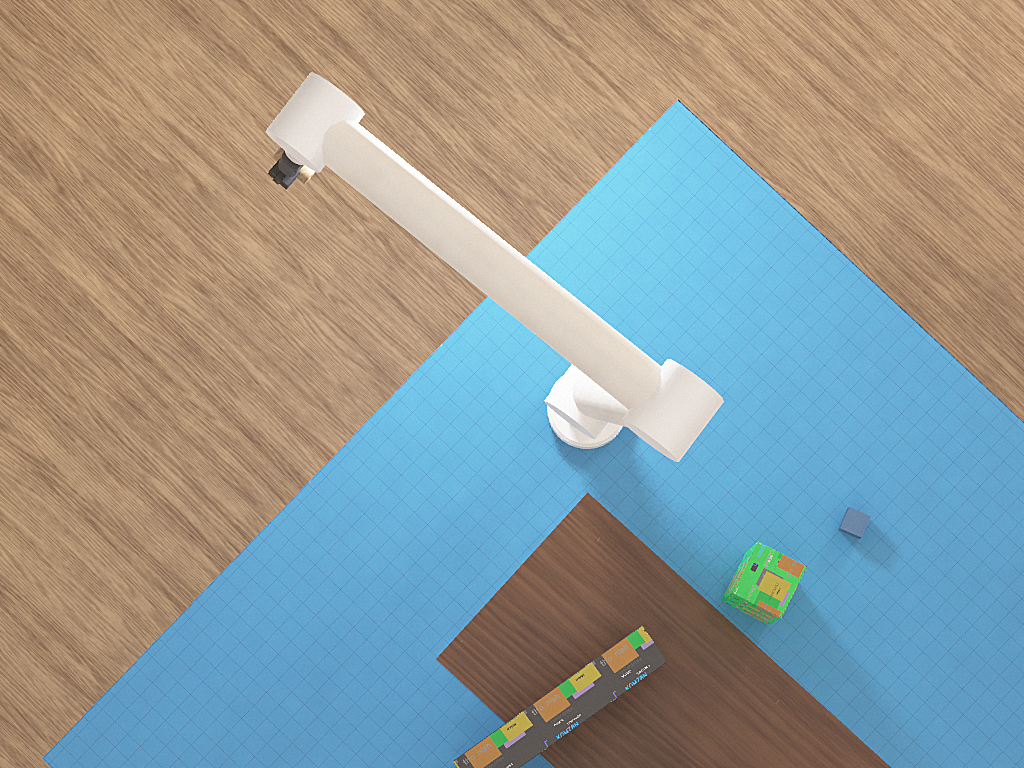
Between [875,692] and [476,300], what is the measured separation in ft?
3.705

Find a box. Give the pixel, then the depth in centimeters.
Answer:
(764, 583), 396.7 centimeters

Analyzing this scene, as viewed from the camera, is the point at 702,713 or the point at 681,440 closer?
the point at 681,440

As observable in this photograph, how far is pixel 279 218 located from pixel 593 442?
3.402 feet

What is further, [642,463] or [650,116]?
[650,116]

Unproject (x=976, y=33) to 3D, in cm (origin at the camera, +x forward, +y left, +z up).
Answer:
(505.6, -72.7, 54.9)

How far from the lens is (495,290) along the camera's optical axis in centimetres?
363.4

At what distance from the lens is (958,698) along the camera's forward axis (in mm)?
4157

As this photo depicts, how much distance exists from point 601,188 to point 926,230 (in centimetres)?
94.8

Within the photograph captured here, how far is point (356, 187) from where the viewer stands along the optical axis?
12.085 ft

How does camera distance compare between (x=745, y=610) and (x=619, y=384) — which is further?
(x=745, y=610)

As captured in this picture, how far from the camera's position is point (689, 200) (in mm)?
4231

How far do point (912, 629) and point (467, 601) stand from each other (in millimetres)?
576

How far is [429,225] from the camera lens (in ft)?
11.966

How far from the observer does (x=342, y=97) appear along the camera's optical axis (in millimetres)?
3675

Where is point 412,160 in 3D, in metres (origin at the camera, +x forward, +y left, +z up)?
(5.034, 0.155, 0.348)

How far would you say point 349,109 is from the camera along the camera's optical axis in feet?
12.080

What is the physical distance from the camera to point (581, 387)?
3.925 m
